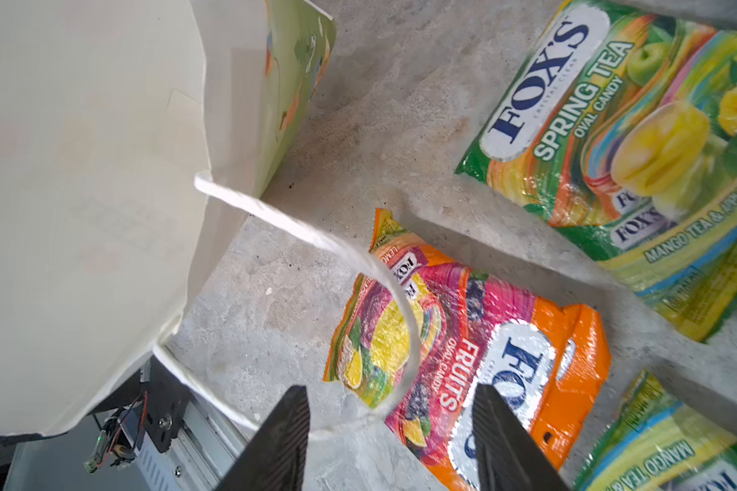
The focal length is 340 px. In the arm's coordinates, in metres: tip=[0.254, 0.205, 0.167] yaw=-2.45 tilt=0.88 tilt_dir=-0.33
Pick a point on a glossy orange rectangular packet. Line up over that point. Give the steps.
Glossy orange rectangular packet: pixel (499, 337)
Where the gripper would land: (501, 351)
Error right in the image ~ -0.001 m
Error up in the image ~ 0.008 m
Image right, in the arm's axes = (cos(yaw), sin(yaw)) = (cos(-2.45), sin(-2.45)) = (-0.770, -0.638)
Image up, in the arm's axes = (-sin(yaw), cos(yaw)) = (0.638, -0.770)
Move = error right * image right + error up * image up = -0.001 * (-0.770, -0.638) + 0.008 * (0.638, -0.770) = (0.006, -0.006) m
Target = tip + move = (0.254, 0.205) + (0.006, -0.006) = (0.260, 0.199) m
Distance to move = sqrt(0.006**2 + (-0.006)**2) = 0.008 m
Already lined up (within 0.02 m)? 0.008 < 0.02, so yes
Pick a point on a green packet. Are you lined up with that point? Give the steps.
Green packet: pixel (658, 132)
Where the gripper would land: (501, 351)
Error right in the image ~ 0.090 m
Error up in the image ~ 0.106 m
Image right, in the arm's axes = (cos(yaw), sin(yaw)) = (cos(-2.45), sin(-2.45)) = (-0.770, -0.638)
Image up, in the arm's axes = (-sin(yaw), cos(yaw)) = (0.638, -0.770)
Move = error right * image right + error up * image up = 0.090 * (-0.770, -0.638) + 0.106 * (0.638, -0.770) = (-0.002, -0.139) m
Target = tip + move = (0.254, 0.205) + (-0.002, -0.139) = (0.252, 0.066) m
Distance to move = sqrt((-0.002)**2 + (-0.139)**2) = 0.139 m
Lined up (within 0.02 m)? 0.139 >= 0.02, so no
